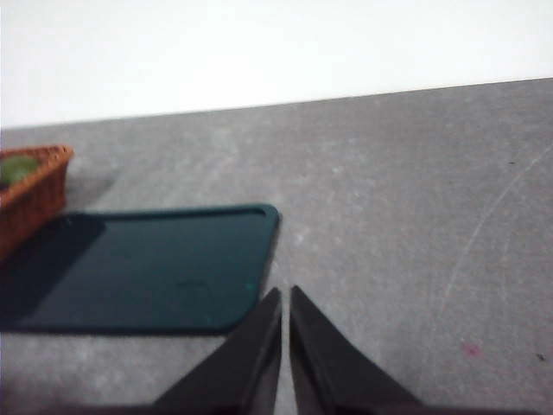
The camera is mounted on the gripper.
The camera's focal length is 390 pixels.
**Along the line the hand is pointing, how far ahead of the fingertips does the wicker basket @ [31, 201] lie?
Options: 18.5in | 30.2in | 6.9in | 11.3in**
11.3in

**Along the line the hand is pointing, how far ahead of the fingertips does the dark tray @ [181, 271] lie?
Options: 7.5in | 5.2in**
7.5in

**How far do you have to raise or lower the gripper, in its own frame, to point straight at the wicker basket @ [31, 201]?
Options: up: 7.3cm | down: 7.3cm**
down: 7.3cm

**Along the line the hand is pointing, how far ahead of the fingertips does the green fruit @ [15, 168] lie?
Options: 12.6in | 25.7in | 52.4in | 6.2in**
12.6in

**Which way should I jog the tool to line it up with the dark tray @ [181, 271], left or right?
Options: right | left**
left

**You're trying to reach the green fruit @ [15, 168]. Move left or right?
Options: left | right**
left

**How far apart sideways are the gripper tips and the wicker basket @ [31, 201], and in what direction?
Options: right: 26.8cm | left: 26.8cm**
left: 26.8cm

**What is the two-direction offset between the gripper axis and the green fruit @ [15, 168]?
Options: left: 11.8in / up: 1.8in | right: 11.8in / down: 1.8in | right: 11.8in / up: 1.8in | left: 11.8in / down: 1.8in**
left: 11.8in / down: 1.8in

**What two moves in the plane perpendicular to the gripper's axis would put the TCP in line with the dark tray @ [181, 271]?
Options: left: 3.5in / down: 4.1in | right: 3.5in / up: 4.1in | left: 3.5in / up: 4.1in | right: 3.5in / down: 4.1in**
left: 3.5in / down: 4.1in

